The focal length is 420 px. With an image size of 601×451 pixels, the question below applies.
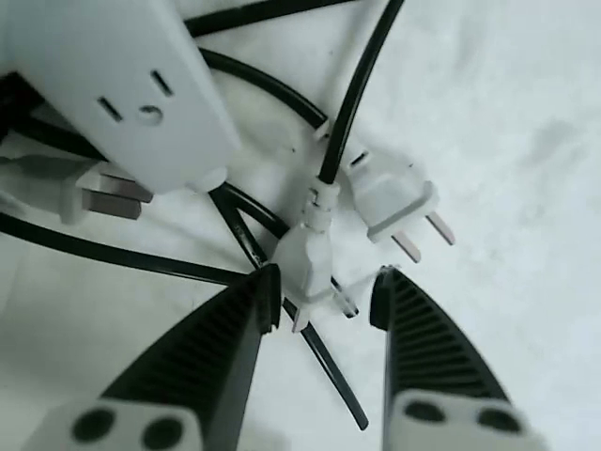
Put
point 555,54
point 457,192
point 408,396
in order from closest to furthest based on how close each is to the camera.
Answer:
point 408,396
point 555,54
point 457,192

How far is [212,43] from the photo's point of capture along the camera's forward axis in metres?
0.110

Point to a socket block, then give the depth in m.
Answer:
(123, 85), 0.080 m

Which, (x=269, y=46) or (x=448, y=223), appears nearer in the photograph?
(x=269, y=46)

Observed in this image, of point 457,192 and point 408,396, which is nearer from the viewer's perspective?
point 408,396

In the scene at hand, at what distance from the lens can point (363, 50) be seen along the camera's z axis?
11.0 centimetres

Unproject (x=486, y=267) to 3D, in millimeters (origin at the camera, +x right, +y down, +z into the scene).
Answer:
(61, 14, 145)

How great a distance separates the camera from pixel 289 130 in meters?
0.121

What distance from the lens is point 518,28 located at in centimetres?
10.6

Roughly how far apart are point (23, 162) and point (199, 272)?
5.6 centimetres

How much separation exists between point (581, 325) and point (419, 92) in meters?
0.111

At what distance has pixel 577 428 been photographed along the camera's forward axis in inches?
7.49

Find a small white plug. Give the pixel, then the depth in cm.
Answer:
(305, 262), 12.1 cm

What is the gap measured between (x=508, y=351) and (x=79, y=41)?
0.559 feet

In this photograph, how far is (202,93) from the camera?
3.45 inches

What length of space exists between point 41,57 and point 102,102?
1.3 cm

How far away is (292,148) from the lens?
0.406 ft

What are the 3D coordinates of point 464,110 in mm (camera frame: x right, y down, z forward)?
(43, -32, 117)

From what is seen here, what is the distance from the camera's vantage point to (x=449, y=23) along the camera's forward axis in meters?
0.106
